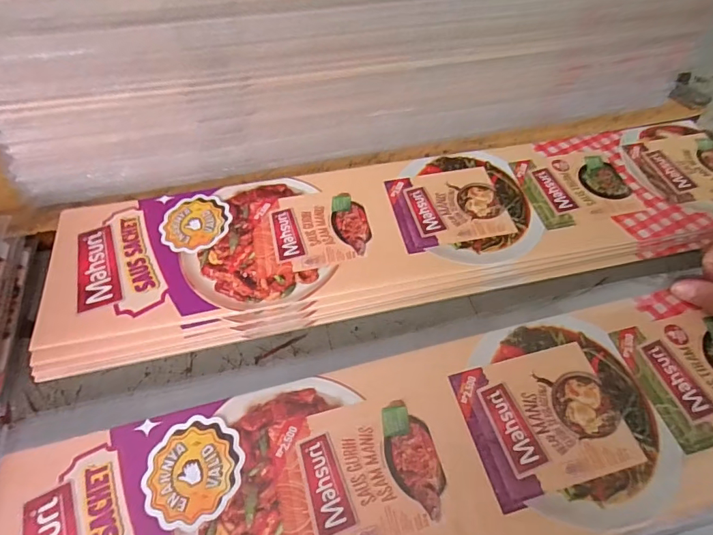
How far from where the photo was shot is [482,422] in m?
0.261

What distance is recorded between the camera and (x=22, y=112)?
325mm

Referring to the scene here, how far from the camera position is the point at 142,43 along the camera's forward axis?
30.2 centimetres

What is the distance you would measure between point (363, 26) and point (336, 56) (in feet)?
0.094

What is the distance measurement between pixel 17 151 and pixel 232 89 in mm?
163

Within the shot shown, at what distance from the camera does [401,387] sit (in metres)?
0.274

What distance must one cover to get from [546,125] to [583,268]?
167 mm

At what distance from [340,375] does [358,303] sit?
5.8cm

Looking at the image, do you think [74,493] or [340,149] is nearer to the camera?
[74,493]

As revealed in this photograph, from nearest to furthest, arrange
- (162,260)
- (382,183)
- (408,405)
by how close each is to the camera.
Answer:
(408,405), (162,260), (382,183)

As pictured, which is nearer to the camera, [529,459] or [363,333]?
[529,459]

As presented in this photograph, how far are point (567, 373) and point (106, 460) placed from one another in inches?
10.65

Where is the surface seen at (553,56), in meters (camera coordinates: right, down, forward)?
(0.161, -0.173, 0.372)

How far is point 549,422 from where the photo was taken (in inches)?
10.24

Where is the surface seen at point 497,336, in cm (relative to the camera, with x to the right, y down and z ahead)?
(9.1, 4.4, 29.3)

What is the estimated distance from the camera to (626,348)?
0.936 feet

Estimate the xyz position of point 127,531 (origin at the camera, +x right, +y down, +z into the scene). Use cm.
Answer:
(-11.6, 13.4, 23.6)

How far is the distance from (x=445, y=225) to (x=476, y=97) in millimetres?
122

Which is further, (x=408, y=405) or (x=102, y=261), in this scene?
(x=102, y=261)

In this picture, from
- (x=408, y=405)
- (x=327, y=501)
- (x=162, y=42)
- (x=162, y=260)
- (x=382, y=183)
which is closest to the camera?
(x=327, y=501)

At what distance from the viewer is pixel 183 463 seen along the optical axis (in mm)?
255

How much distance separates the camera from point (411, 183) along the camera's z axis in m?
0.378

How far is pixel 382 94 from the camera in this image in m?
0.364
